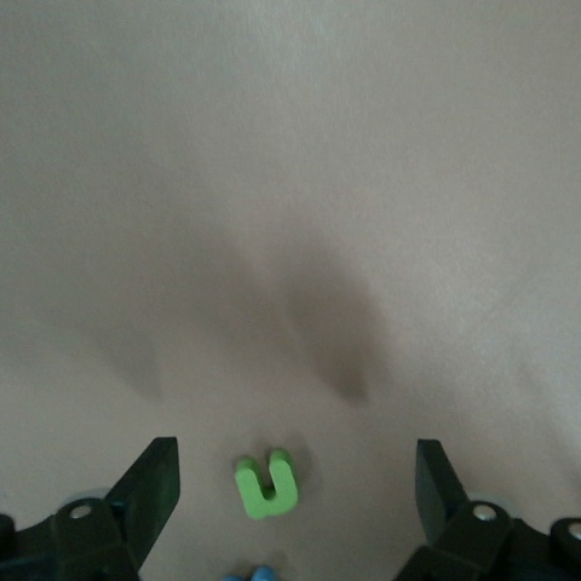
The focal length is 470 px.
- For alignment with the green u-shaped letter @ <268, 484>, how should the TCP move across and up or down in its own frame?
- 14 millimeters left / 21 millimeters down.
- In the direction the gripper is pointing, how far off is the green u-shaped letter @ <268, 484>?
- Approx. 33 millimeters.
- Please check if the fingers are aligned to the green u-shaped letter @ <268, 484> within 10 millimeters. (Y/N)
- N
